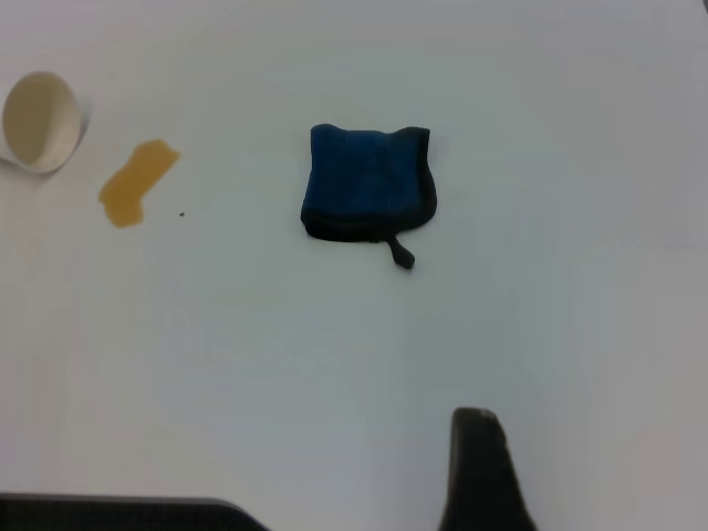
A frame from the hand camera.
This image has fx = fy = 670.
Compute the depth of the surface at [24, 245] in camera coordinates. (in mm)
584mm
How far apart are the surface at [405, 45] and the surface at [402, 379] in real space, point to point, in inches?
14.9in
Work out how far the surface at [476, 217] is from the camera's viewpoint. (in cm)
58.0cm
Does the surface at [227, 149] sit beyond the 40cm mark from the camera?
yes
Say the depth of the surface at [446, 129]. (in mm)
638mm
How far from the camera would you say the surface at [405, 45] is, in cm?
70.7cm
